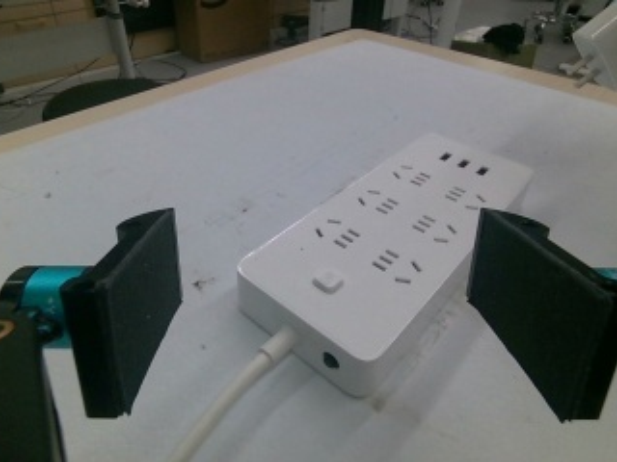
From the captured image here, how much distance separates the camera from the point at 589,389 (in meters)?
0.07

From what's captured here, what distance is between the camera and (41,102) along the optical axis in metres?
1.88

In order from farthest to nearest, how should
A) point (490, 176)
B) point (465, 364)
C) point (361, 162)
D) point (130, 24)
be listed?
point (130, 24)
point (361, 162)
point (490, 176)
point (465, 364)

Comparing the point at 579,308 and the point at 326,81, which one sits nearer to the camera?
the point at 579,308

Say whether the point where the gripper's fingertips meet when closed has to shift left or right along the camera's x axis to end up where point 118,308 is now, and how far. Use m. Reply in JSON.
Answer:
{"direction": "left", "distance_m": 0.037}

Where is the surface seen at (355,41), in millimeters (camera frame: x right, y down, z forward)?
(71, -290, 641)

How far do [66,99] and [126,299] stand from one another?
1072 mm

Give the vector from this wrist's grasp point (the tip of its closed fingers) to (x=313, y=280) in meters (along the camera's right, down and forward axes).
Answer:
(-0.002, 0.017, 0.094)

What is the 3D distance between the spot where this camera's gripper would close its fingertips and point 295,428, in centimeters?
10.4

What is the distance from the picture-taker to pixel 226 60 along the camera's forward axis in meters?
2.49

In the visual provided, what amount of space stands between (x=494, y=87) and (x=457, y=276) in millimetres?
364

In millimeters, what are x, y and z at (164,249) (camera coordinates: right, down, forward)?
(-33, 4, 94)

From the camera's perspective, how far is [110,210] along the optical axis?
0.29 m

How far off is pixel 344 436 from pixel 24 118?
6.905 feet

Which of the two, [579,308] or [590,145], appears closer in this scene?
[579,308]

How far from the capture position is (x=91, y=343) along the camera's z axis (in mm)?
68

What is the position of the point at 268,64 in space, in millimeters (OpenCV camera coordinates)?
(-52, -219, 546)

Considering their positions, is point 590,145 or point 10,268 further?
point 590,145

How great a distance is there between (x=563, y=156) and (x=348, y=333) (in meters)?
0.31

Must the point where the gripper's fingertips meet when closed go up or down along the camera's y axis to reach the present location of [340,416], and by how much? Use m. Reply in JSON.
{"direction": "down", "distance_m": 0.075}

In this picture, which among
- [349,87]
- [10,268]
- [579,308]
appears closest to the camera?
[579,308]

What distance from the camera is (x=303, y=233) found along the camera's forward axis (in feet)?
0.78

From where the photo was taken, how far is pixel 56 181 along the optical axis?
31.6 cm

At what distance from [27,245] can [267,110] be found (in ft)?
0.85

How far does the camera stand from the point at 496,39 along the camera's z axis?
197.0 centimetres

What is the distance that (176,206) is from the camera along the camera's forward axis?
0.30m

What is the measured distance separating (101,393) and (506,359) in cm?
20.2
